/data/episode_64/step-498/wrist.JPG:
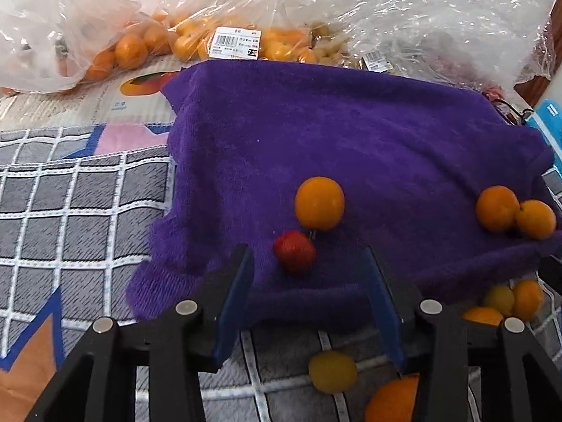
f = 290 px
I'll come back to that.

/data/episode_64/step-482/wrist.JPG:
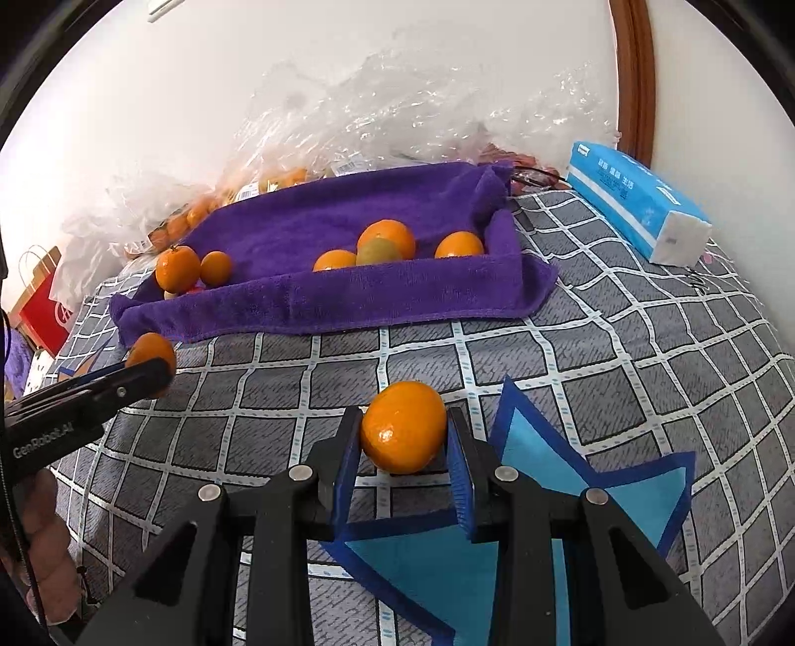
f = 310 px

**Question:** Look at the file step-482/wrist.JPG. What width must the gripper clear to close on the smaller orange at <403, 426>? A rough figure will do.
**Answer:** approx. 0.03 m

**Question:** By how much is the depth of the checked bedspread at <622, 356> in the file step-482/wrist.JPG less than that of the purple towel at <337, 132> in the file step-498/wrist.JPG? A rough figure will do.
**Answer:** 0.12 m

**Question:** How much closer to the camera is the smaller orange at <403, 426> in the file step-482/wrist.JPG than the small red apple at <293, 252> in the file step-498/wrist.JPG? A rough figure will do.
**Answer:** 0.05 m

